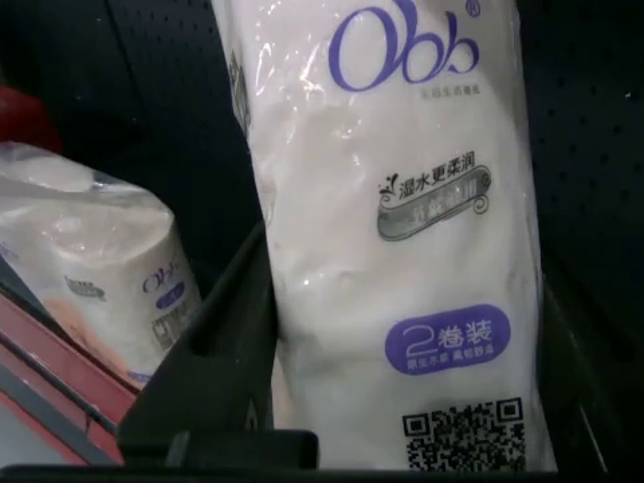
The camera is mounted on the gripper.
Q: Is the spot at 591,439 located more distant from the camera compared to the pack located at 93,269?
A: no
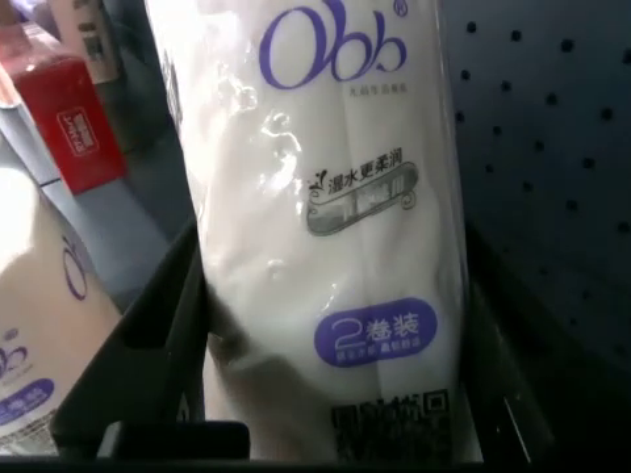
Q: Is the red box located at 76,118 located more distant from the camera compared to the spot at 519,252?
A: yes
